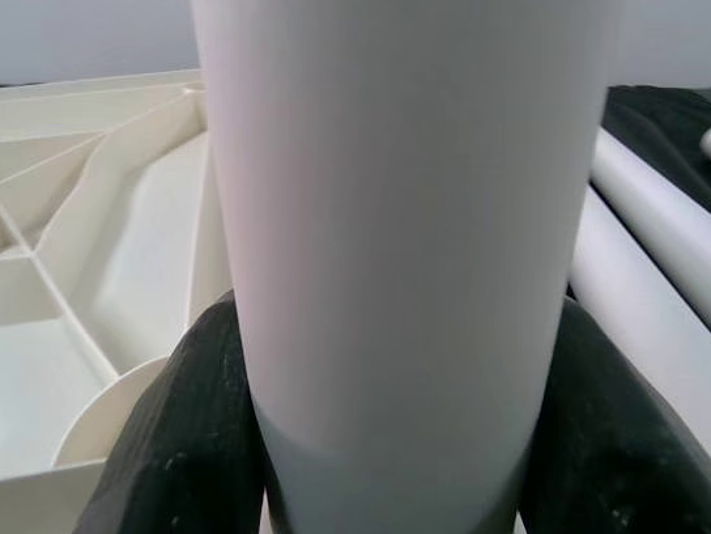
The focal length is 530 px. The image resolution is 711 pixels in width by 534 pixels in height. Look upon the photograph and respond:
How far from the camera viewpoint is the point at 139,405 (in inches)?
2.42

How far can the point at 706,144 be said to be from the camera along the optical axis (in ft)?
1.28

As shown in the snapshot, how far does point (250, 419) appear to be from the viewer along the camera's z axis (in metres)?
0.06

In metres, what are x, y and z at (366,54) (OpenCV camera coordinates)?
(0.001, -0.021, 0.051)

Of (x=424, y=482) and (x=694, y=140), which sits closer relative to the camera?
(x=424, y=482)

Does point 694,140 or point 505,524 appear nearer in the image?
point 505,524

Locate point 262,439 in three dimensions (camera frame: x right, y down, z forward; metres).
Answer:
(-0.011, 0.021, 0.065)

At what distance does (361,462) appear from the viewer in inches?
2.32

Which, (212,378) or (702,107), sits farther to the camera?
(702,107)

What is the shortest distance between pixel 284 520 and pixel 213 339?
2.5 cm

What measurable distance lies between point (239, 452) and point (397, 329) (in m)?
0.02

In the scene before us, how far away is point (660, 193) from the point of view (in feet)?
0.88

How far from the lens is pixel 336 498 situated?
6.2 centimetres

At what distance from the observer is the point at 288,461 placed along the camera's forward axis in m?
0.06

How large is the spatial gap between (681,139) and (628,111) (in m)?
0.06

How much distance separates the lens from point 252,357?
6.1cm

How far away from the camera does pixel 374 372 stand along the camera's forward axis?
2.15 inches

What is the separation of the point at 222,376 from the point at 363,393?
0.058 feet

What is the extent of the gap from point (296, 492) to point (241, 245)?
0.03 meters

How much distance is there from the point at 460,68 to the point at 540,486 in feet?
0.16

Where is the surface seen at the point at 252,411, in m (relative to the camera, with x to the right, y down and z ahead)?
(-0.012, 0.017, 0.064)
